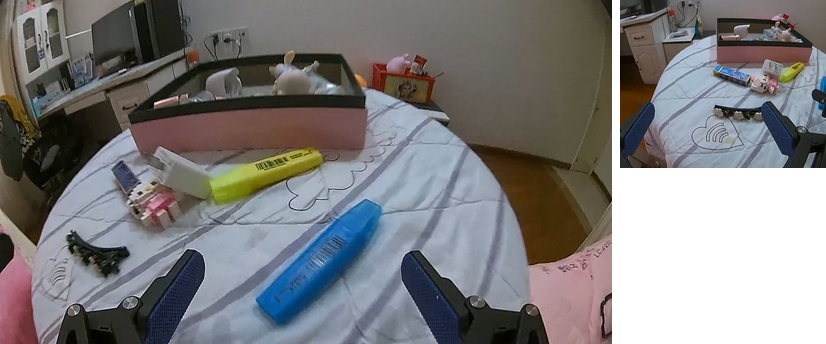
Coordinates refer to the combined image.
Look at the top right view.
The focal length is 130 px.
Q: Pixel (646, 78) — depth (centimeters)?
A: 122.2 cm
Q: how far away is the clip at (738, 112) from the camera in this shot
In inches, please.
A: 7.4 in
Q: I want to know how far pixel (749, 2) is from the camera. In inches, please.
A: 48.2 in
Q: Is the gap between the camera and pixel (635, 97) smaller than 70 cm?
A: no
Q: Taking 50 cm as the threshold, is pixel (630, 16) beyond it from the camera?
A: yes
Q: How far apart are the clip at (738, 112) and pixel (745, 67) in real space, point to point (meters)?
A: 0.144 m
